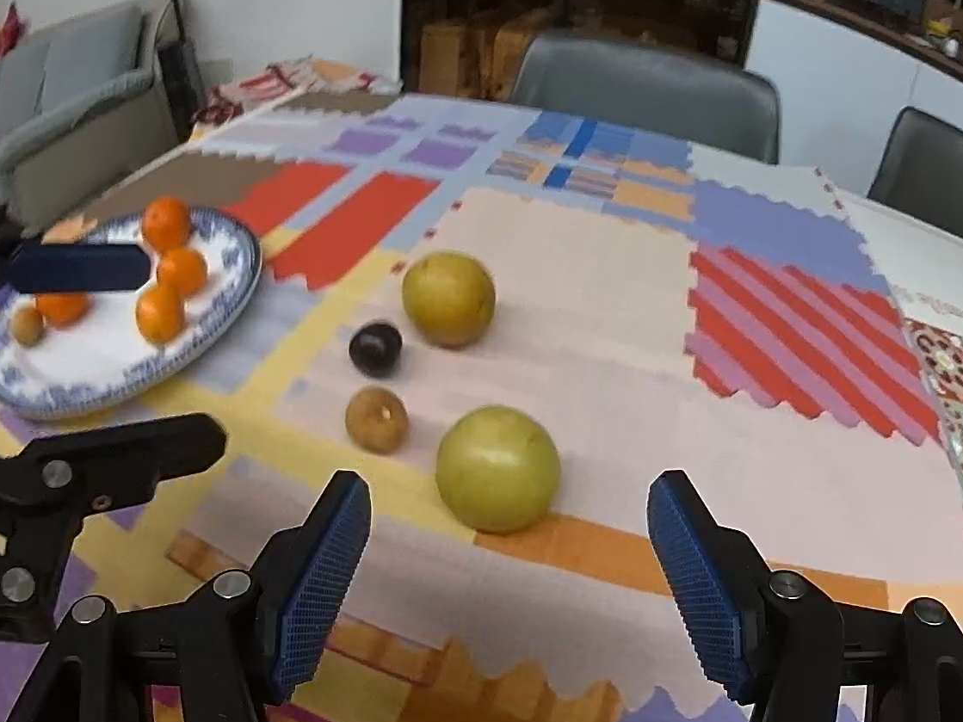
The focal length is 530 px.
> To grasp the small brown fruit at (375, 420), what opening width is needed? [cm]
Around 2.8 cm across.
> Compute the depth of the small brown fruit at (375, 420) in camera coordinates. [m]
I'd estimate 0.214 m.
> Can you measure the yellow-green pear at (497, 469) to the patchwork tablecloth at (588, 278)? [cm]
My estimate is 19.4 cm.
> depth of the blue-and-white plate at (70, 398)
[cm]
Approximately 20.7 cm.
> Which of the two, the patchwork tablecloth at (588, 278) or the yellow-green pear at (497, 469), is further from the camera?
The patchwork tablecloth is the more distant one.
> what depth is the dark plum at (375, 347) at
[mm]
Depth: 251 mm.
